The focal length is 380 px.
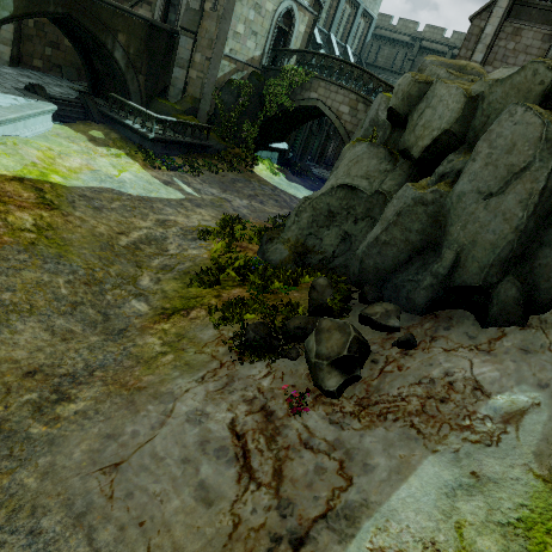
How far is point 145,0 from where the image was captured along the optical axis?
22240 millimetres

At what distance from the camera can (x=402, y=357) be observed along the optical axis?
643 centimetres

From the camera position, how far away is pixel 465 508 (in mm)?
4460

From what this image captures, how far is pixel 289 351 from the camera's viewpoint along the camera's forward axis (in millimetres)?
7128

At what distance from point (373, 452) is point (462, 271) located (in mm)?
3560

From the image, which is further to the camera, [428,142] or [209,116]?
[209,116]

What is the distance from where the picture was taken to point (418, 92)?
9.17m

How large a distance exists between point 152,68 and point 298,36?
10.1 meters

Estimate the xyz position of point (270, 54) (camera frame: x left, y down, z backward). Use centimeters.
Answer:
(29, -1388, -2291)

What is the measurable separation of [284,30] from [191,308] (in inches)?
859

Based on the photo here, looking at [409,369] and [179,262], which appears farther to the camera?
[179,262]

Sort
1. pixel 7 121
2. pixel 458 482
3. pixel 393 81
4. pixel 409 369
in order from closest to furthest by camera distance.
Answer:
pixel 458 482, pixel 409 369, pixel 7 121, pixel 393 81

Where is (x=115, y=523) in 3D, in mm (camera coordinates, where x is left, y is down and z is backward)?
(1824, 2836, -4872)

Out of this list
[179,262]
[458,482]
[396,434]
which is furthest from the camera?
[179,262]

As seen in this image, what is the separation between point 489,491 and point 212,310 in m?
5.96

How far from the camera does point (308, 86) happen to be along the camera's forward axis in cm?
2167

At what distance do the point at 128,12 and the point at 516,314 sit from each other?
70.1 ft

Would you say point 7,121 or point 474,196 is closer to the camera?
point 474,196

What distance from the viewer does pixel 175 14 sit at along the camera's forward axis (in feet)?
77.9

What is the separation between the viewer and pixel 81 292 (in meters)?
8.99

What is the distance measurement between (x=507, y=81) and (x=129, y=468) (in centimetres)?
916

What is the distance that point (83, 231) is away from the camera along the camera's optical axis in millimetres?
10980

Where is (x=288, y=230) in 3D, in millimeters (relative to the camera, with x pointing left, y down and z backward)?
(-424, -1452, -11619)
